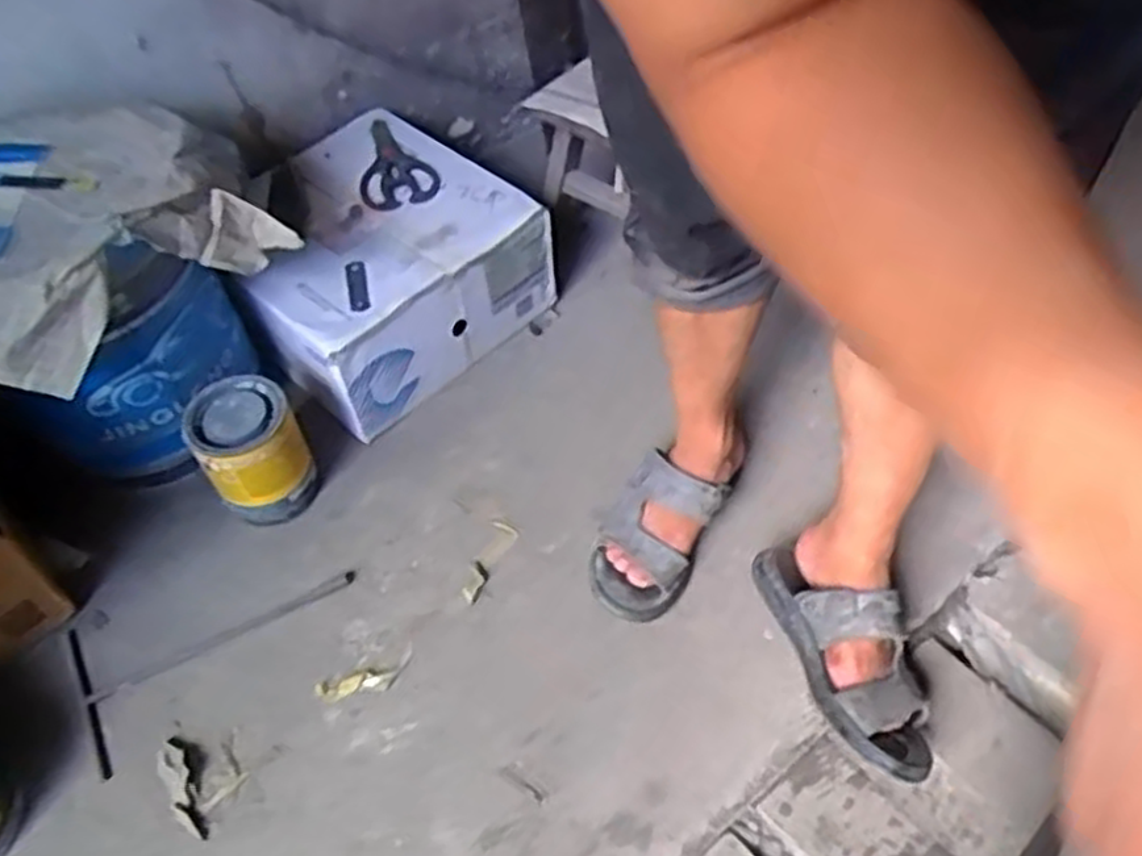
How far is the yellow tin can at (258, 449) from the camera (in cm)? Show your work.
Edge pixels: (220, 380), (285, 522)
Real span ~ 17.2 cm
Span in pixels = sqrt((285 - 220)**2 + (522 - 380)**2) = 156 px
Focal length ~ 930 px
Depth = focal length * real span / span in pixels = 930 * 17.2 / 156 = 102.5 cm
